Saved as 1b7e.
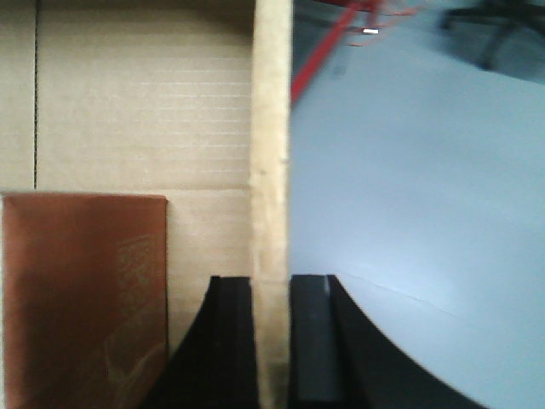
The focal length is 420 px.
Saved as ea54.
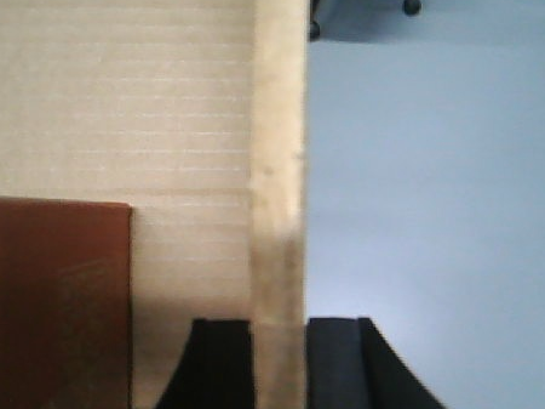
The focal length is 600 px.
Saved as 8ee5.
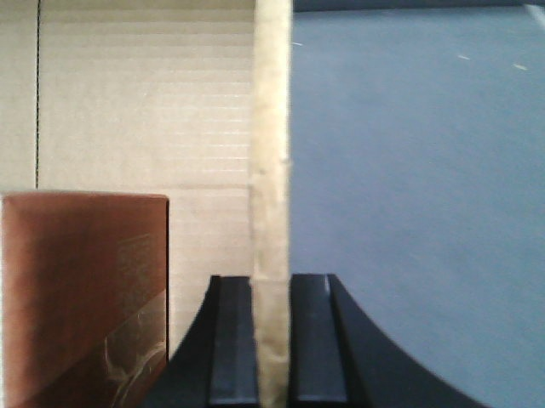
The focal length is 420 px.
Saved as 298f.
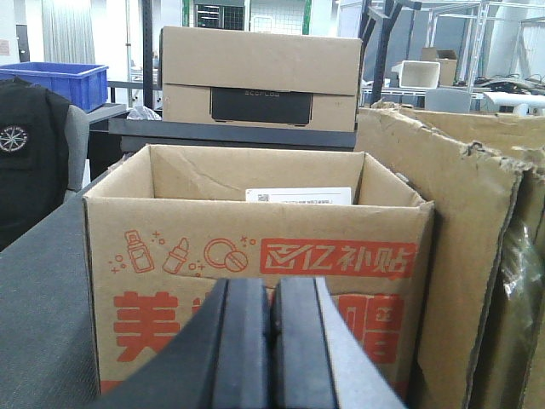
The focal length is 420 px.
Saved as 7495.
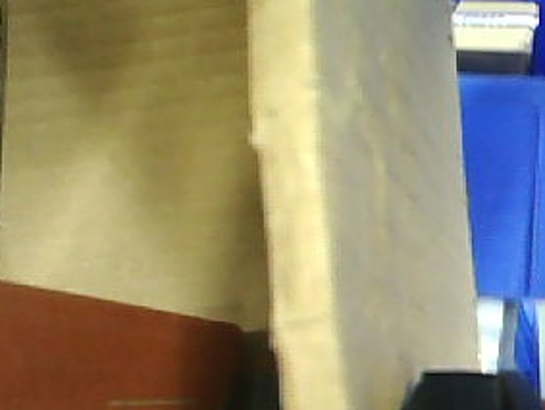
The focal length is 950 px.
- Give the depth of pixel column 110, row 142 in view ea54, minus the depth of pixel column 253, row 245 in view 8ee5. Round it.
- 0.19 metres
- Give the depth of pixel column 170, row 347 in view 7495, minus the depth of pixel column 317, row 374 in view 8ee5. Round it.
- 0.12 metres
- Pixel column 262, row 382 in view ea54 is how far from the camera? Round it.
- 0.08 metres
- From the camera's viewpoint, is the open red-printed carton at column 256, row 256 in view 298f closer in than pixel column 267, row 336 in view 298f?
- No
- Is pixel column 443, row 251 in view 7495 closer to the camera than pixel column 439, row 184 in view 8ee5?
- Yes
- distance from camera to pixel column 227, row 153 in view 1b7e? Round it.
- 0.27 metres
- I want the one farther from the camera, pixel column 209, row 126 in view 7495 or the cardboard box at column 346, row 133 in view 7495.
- Pixel column 209, row 126 in view 7495
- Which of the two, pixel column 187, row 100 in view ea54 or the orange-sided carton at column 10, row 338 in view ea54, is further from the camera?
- Pixel column 187, row 100 in view ea54
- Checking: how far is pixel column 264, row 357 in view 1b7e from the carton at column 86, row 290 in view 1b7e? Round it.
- 0.13 metres
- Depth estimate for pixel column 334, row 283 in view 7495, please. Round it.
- 0.07 metres
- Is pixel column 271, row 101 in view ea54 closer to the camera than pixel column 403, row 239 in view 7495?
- Yes
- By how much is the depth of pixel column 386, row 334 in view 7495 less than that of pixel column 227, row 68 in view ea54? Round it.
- 0.18 metres
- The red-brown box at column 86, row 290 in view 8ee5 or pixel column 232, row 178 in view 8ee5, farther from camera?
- Pixel column 232, row 178 in view 8ee5
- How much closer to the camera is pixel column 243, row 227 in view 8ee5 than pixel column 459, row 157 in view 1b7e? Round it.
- 0.83 metres
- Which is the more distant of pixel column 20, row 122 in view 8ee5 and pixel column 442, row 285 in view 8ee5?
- Pixel column 442, row 285 in view 8ee5
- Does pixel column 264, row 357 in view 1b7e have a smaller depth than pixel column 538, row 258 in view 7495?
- Yes
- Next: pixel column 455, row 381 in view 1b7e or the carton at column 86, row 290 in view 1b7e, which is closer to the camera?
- The carton at column 86, row 290 in view 1b7e
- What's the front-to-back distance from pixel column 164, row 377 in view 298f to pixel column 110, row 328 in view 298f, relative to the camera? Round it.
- 0.19 metres
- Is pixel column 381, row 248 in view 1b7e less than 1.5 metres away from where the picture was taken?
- Yes
